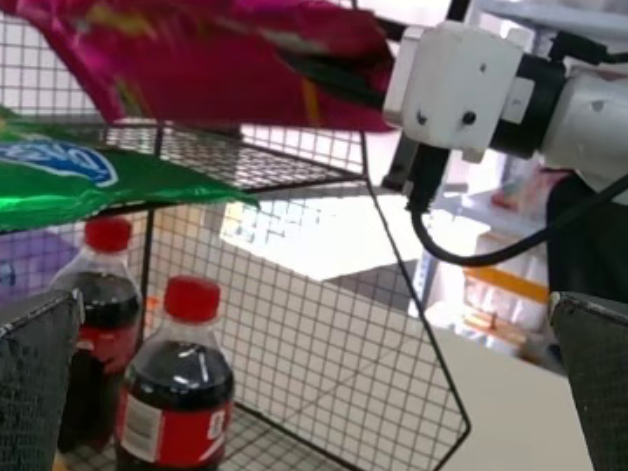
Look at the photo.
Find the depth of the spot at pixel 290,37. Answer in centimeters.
32.2 cm
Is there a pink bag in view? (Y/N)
Y
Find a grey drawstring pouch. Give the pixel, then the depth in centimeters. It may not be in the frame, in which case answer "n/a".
n/a
